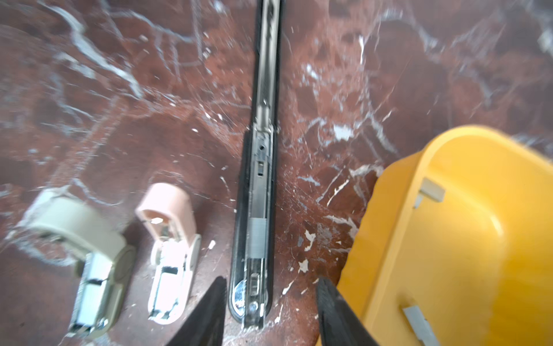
Prompt: Moving forward 0.06 m along where it's aimed, does the hand stay short of the yellow tray at pixel (x=373, y=239)?
Response: no

Prompt: Is the staples at pixel (x=432, y=190) on the left or right of the gripper as seen in the photo?
Response: right

Prompt: the move, not forward, that aims the claw at the black stapler at pixel (x=257, y=179)? (in m)
Response: left: 0.008 m, up: 0.016 m

Prompt: How far left or right of the fingertips is the yellow tray at pixel (x=373, y=239)? (in m)
Response: right: 0.078 m

Prompt: How far is the black stapler at pixel (x=257, y=179) in front of your fingers, counting only the gripper's forward direction? (in m)
Response: 0.071 m

Prompt: Along the direction of approach, how far does the staples at pixel (x=432, y=190) lie ahead of the tips? (in m)
Response: 0.098 m

